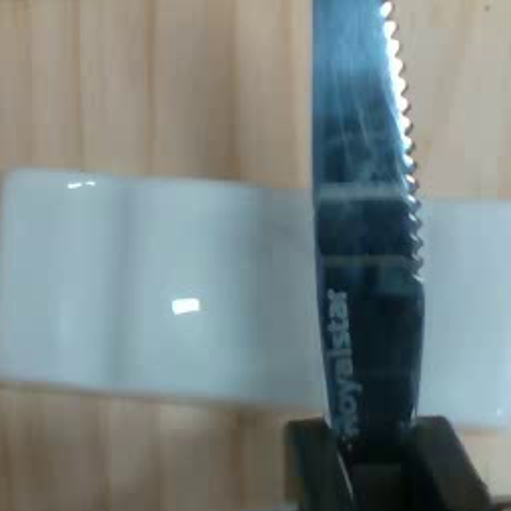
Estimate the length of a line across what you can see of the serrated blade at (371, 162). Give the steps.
True span ≈ 1.4 cm
Endpoints: (313, 165), (411, 160)
Span in the image = √((411 - 313)² + (165 - 160)²) = 98 px
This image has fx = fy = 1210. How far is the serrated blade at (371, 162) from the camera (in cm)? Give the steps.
Depth = focal length · true span / span in the image = 1210 · 1.4 / 98 = 17.3 cm
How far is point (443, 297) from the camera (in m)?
0.226
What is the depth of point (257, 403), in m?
0.232
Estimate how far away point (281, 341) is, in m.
0.230
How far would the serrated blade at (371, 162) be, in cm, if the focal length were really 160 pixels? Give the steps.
Depth = focal length · true span / span in the image = 160 · 1.4 / 98 = 2.3 cm
